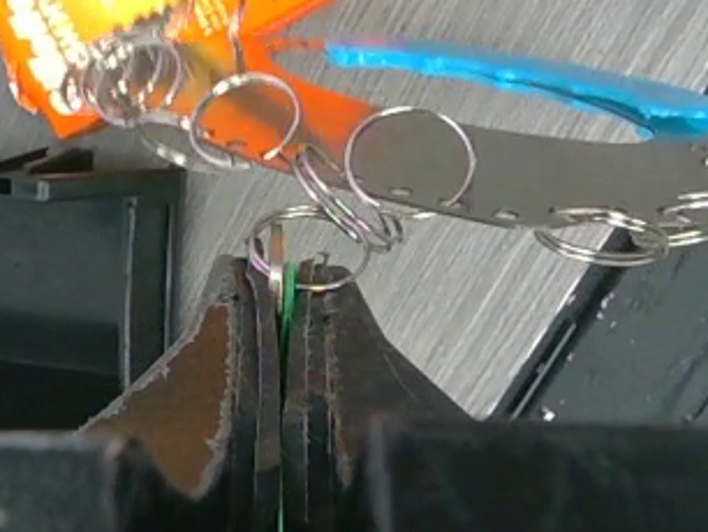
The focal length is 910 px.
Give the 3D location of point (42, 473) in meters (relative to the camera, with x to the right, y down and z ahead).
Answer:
(-0.012, 0.008, 0.034)

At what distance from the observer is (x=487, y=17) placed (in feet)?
1.228

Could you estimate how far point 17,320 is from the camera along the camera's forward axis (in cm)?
43.7

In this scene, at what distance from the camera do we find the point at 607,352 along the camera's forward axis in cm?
40.5

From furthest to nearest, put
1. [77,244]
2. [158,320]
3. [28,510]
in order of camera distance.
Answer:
[77,244], [158,320], [28,510]

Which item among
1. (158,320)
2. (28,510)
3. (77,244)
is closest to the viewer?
(28,510)

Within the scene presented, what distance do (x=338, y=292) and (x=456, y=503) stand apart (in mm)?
93

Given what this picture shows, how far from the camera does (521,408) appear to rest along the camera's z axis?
1.373ft

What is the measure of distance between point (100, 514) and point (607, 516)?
1.8 centimetres

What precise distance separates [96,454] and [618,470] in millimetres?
20

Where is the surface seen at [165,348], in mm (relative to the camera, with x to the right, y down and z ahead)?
(-82, 35, 395)

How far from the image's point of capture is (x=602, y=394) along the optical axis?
1.344 feet

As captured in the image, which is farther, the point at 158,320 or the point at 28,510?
the point at 158,320

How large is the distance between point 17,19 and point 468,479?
1.282ft

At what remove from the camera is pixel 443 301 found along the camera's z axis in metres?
0.409

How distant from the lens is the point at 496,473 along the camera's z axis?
0.115 feet

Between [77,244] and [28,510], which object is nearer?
[28,510]

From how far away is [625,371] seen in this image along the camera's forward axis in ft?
1.330

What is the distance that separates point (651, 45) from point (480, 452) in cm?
36.7

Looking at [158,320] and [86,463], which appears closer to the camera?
[86,463]

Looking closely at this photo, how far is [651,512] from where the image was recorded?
0.035m

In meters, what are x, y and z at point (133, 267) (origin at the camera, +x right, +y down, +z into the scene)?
(-0.092, 0.000, 0.376)

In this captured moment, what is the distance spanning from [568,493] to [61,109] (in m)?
0.382
